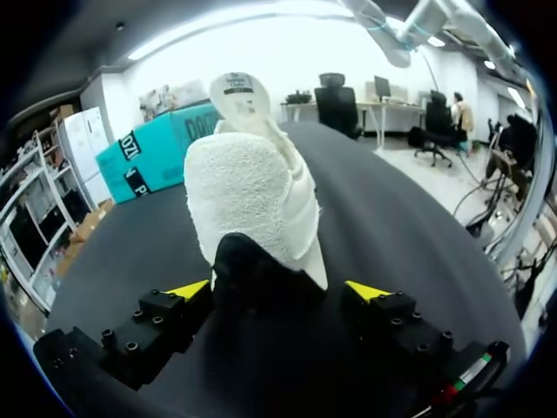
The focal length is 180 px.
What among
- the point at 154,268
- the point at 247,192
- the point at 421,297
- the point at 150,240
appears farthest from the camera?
the point at 150,240

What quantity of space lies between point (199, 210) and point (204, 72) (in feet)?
10.738

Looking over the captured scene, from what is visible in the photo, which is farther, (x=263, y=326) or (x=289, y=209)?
(x=263, y=326)

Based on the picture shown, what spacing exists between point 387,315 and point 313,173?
10.06 inches

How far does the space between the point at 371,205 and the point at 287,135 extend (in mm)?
420

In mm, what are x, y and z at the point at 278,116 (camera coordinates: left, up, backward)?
(33, 1581, -2667)

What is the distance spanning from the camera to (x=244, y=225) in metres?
0.085

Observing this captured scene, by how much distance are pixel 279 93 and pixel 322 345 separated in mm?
3083

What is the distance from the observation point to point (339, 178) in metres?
0.267

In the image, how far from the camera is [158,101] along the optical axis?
7.422ft

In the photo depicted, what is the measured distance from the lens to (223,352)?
9.8 centimetres

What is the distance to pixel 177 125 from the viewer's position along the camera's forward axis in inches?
11.70

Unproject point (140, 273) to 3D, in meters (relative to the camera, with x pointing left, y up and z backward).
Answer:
(0.168, -0.070, -0.166)

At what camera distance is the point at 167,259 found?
0.591 ft

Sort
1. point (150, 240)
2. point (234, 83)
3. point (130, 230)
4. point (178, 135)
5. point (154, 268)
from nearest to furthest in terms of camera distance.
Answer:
1. point (234, 83)
2. point (154, 268)
3. point (150, 240)
4. point (130, 230)
5. point (178, 135)

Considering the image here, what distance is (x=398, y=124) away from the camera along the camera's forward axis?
2.756 m

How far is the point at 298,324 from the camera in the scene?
0.366 ft

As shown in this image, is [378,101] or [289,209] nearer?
[289,209]

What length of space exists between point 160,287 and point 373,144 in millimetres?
3195

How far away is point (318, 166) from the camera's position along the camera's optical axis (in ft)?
1.025

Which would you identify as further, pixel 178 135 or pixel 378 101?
pixel 378 101

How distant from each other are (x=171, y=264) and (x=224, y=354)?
12.1 centimetres

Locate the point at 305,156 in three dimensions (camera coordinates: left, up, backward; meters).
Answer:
(-0.053, 0.120, -0.363)
